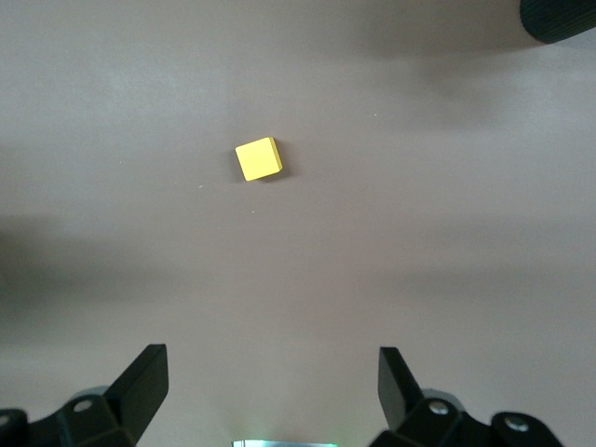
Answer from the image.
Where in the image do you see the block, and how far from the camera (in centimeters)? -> (x=258, y=159), 49.8 cm
